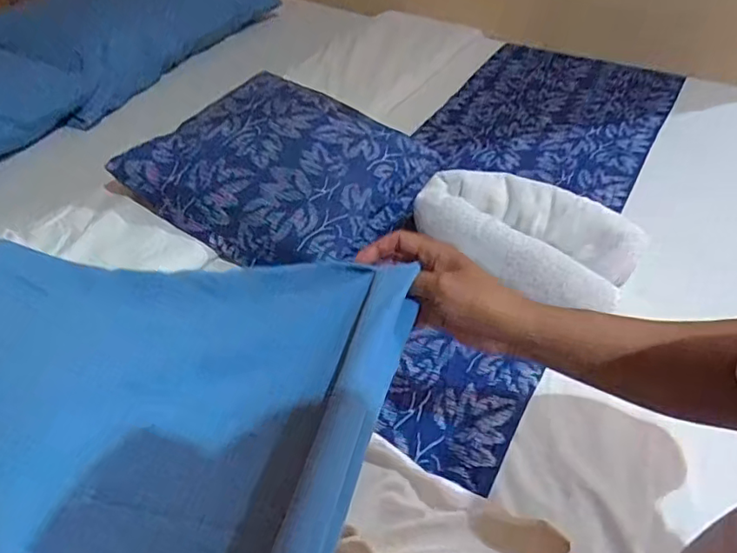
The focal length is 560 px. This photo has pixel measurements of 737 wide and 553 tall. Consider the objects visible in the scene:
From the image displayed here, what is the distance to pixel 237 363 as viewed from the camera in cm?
43.0

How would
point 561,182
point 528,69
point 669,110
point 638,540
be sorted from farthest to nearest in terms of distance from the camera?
1. point 528,69
2. point 669,110
3. point 561,182
4. point 638,540

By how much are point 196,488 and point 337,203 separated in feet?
1.54

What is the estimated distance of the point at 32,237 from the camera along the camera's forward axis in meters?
0.79

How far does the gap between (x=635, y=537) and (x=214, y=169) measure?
66.8 cm

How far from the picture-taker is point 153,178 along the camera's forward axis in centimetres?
79.9

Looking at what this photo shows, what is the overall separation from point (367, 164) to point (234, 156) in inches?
7.51

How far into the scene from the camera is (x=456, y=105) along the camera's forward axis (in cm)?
112.7

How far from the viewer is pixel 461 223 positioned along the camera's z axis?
72.1cm

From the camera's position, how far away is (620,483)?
557 mm

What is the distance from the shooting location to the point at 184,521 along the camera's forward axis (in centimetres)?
35.6

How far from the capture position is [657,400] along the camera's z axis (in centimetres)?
41.8

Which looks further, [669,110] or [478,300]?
[669,110]

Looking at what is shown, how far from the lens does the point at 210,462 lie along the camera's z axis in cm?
38.1

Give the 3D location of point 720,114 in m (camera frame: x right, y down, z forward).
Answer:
(0.736, -0.340, 1.181)

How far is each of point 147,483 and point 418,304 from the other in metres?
0.23

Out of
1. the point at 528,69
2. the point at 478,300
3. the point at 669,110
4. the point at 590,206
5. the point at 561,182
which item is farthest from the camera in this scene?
the point at 528,69

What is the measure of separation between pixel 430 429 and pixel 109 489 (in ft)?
1.06

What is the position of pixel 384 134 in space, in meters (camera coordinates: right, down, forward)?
(0.025, -0.224, 0.887)

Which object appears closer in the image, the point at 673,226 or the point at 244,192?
the point at 244,192

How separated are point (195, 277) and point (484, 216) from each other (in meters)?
0.39

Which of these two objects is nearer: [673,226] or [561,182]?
[561,182]

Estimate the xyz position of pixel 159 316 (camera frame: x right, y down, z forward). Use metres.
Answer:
(-0.179, 0.035, 0.482)
